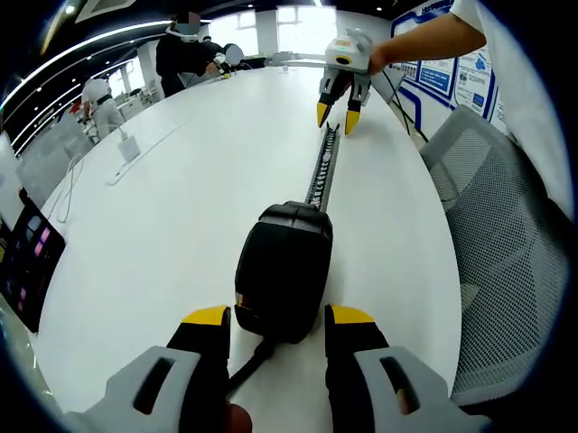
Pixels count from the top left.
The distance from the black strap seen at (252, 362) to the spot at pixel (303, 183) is 202 millimeters.
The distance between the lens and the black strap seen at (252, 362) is 109 millimeters.
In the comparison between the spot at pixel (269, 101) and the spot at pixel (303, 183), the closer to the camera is the spot at pixel (303, 183).
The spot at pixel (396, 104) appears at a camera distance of 2843 millimeters.
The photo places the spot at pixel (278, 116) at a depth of 395 millimeters.
